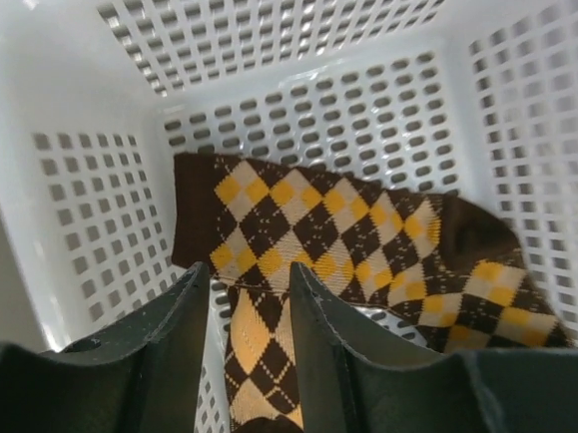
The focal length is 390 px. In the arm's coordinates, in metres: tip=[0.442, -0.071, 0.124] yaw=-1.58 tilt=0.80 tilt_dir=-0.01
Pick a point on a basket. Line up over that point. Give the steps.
Basket: at (70, 174)
Going straight down, the gripper lands at: (249, 242)
Offset right in the image ≈ -0.077 m
Offset up in the image ≈ 0.036 m
Image right, in the arm's axes = (cos(yaw), sin(yaw)) = (cos(-1.58), sin(-1.58)) = (-0.009, -1.000)
Image up, in the arm's axes = (-sin(yaw), cos(yaw)) = (1.000, -0.009)
Move = offset right × image right + offset up × image up = -0.077 × (-0.009, -1.000) + 0.036 × (1.000, -0.009) = (0.037, 0.077) m
New position = tip + move = (0.442, -0.071) + (0.037, 0.077) = (0.479, 0.006) m
Distance to move = √(0.037² + 0.077²) = 0.085 m
Lined up to begin with (within 0.02 m)? 0.085 ≥ 0.02, so no
